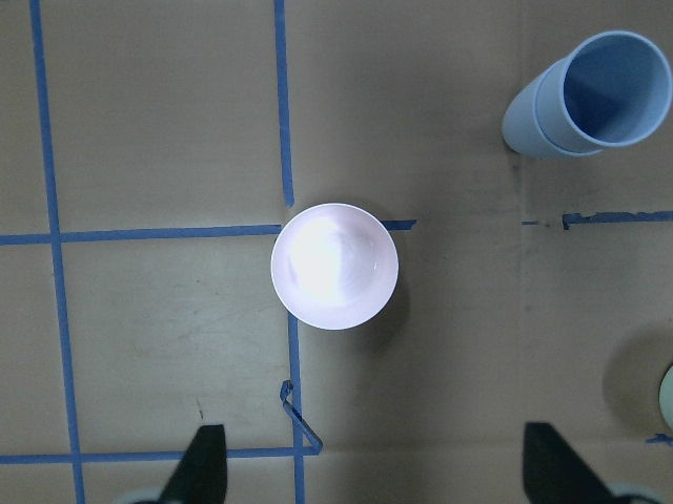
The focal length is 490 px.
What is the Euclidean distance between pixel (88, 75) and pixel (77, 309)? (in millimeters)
237

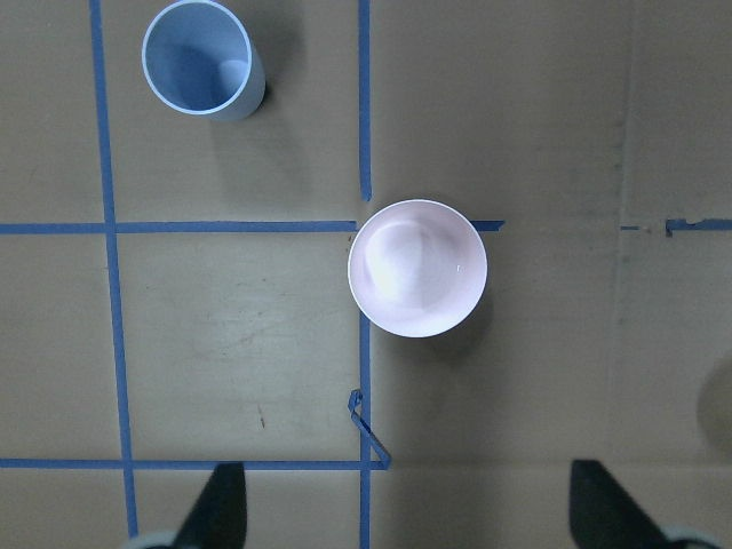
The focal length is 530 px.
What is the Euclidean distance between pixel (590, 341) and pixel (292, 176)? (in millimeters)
323

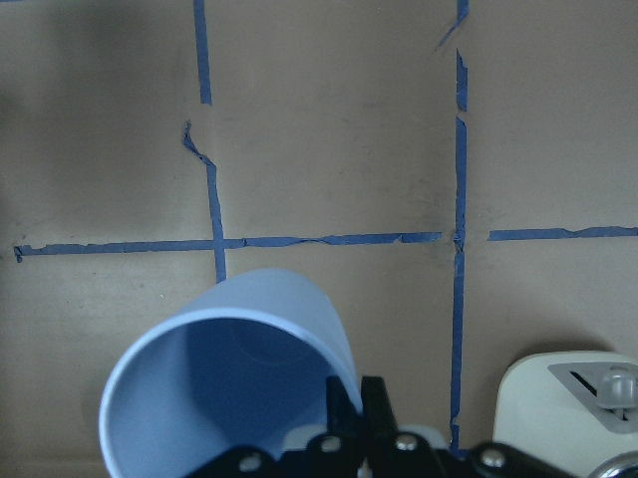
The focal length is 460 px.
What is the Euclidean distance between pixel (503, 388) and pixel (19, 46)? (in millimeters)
565

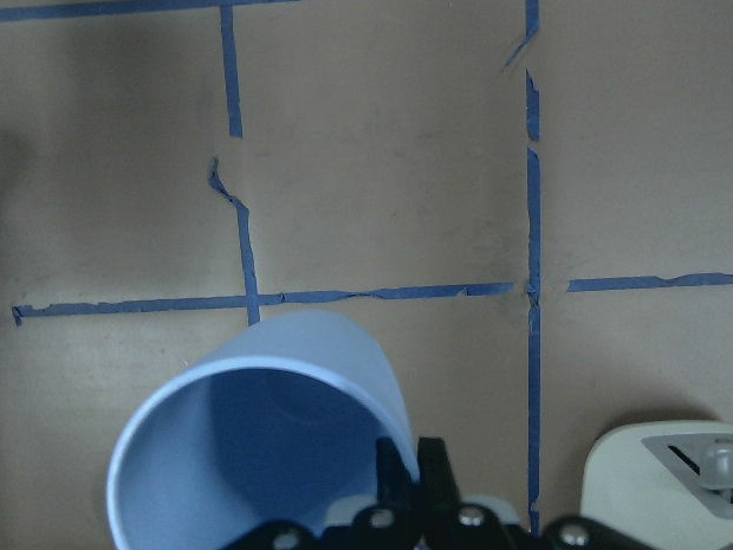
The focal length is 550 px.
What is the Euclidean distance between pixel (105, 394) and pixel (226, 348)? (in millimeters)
380

